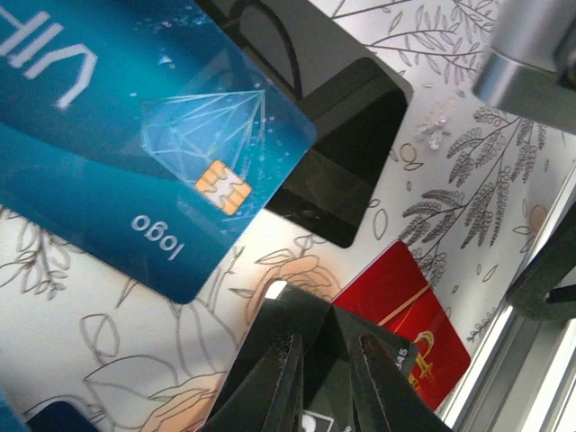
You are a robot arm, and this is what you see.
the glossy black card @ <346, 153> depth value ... 0.11 meters.
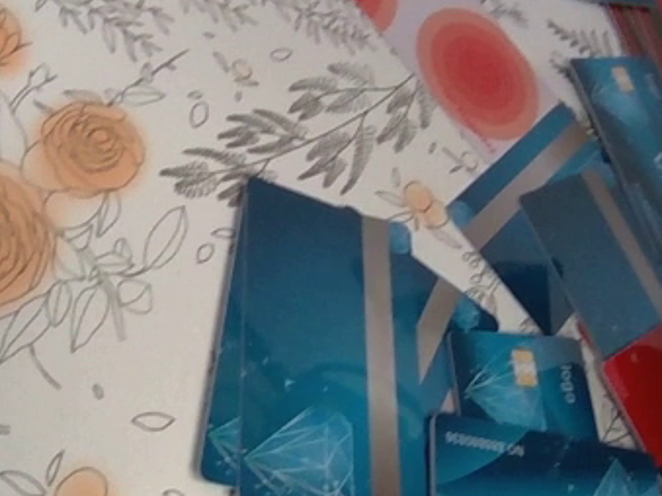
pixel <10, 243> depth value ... 0.20 meters.
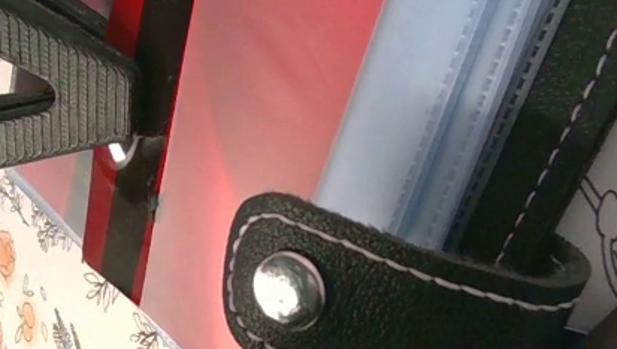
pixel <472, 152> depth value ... 0.08 meters.
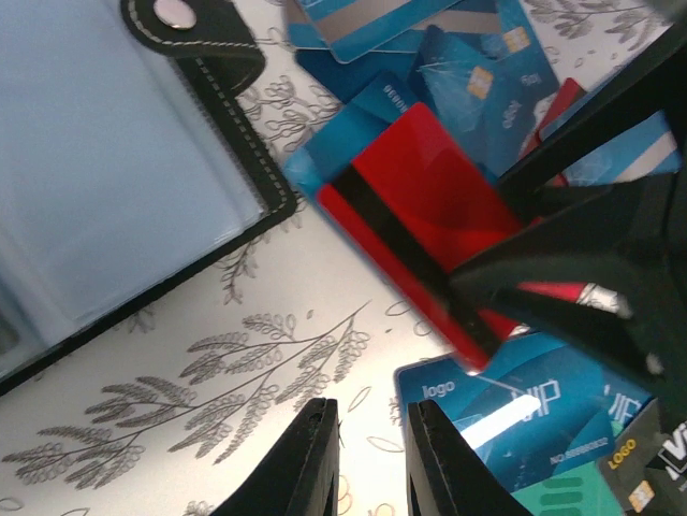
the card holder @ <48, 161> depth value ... 0.13 meters.
